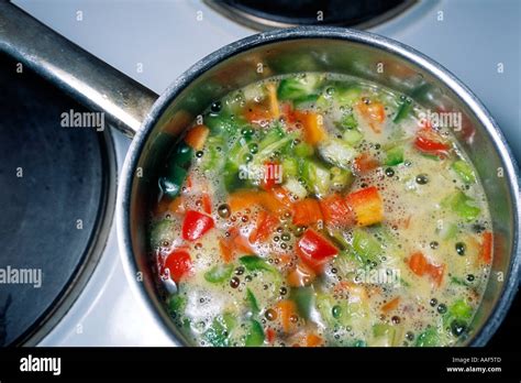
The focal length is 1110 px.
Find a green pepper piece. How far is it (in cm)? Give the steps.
Pixel: (256, 263)
Edge pixels: (239, 259), (276, 270)
Size in the image = √((276 - 239)² + (270 - 259)²) = 39 px
True size ≈ 2.0 cm
Distance from the camera = focal length · true size / size in the image = 1110 · 2.0 / 39 = 56.9 cm
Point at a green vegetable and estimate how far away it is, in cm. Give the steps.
Pixel: (176, 171)
Edge pixels: (167, 195), (186, 144)
Size in the image = √((186 - 167)² + (195 - 144)²) = 54 px
True size ≈ 2.8 cm
Distance from the camera = focal length · true size / size in the image = 1110 · 2.8 / 54 = 57.6 cm
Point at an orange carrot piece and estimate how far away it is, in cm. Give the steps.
Pixel: (366, 206)
Edge pixels: (358, 190), (375, 222)
Size in the image = √((375 - 358)² + (222 - 190)²) = 36 px
True size ≈ 1.8 cm
Distance from the camera = focal length · true size / size in the image = 1110 · 1.8 / 36 = 55.5 cm
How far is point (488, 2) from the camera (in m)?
0.648
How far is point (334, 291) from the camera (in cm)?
56.0
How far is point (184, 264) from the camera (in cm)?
56.5
